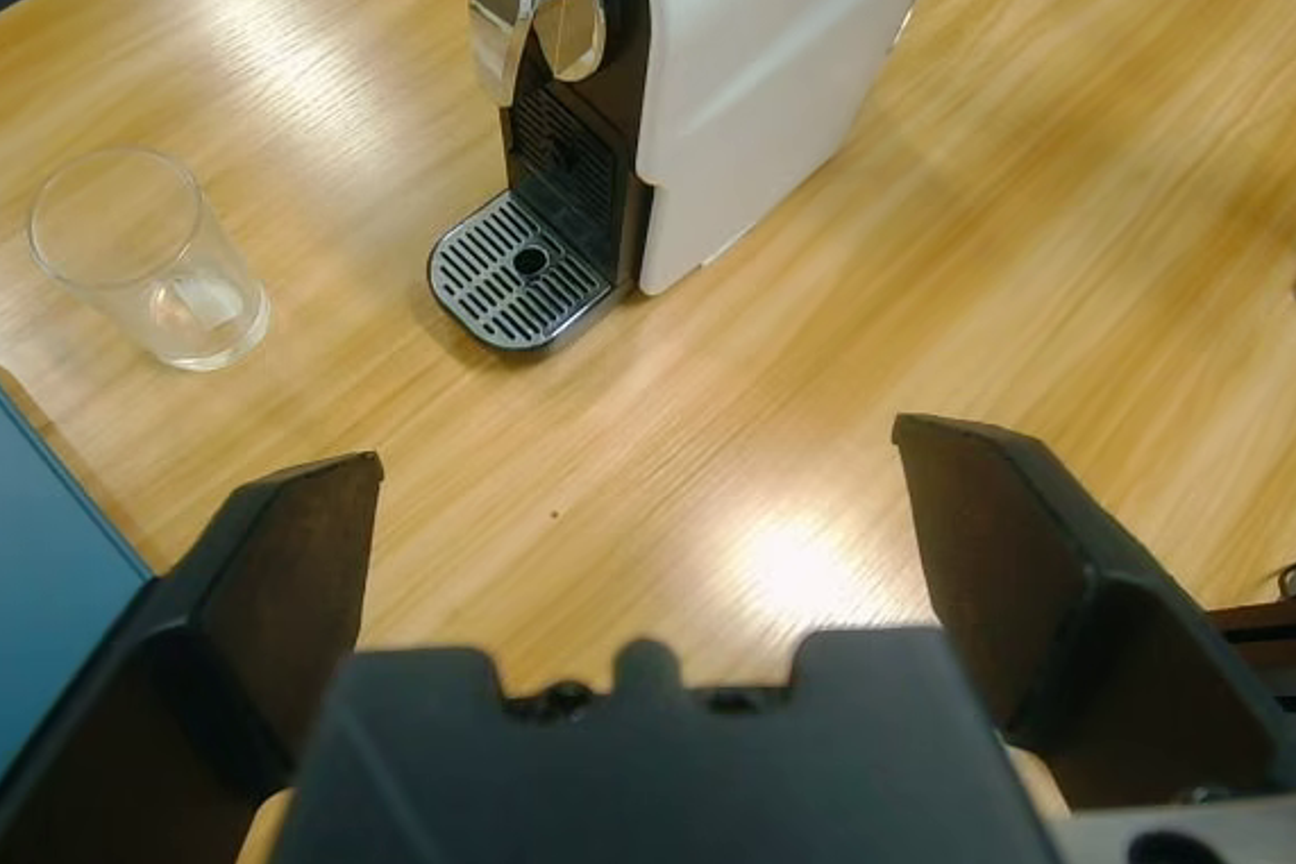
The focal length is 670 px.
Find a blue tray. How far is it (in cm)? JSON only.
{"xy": [7, 572], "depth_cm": 32.0}
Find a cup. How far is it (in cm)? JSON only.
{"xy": [123, 232], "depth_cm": 32.5}
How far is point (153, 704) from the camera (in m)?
0.071
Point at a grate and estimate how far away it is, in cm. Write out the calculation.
Pixel: (507, 277)
Edge pixels: (452, 229), (567, 329)
Size in the image = √((567 − 452)² + (329 − 229)²) = 152 px
Real size ≈ 8.4 cm
Distance from the camera = focal length × real size ÷ size in the image = 670 × 8.4 ÷ 152 = 37.0 cm
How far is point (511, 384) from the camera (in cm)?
37.3
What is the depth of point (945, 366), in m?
0.405
